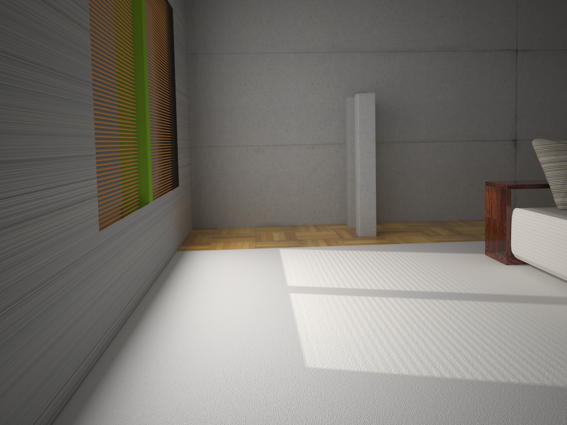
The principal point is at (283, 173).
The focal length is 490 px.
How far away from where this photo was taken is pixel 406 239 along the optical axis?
553 cm

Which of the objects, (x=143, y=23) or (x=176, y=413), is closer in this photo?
(x=176, y=413)

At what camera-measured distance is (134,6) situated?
3810 mm

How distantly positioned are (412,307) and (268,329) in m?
1.02

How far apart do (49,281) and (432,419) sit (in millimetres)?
1656

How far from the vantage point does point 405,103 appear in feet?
21.7

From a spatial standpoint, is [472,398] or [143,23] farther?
[143,23]

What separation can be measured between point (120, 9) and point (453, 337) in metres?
3.31

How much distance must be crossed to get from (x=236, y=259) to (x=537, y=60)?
16.3ft

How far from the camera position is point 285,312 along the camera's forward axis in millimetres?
3260

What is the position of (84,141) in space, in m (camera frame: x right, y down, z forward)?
(-1.00, -0.16, 2.45)

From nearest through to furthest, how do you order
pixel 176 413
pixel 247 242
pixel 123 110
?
pixel 176 413 < pixel 123 110 < pixel 247 242

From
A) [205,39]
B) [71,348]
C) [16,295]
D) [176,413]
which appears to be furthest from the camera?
[205,39]

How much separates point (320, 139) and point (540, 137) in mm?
3060

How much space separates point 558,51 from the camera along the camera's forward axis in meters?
6.70

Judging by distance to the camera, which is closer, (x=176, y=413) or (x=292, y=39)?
(x=176, y=413)

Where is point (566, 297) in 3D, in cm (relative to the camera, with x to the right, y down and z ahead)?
(199, 87, 344)

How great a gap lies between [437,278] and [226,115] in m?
3.59

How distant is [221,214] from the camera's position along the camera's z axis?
21.6 feet

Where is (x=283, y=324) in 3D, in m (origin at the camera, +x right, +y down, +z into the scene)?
(0.00, 0.94, 3.05)

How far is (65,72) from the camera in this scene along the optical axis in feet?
7.32

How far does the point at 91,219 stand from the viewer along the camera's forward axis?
2534mm

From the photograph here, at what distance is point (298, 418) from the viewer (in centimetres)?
201
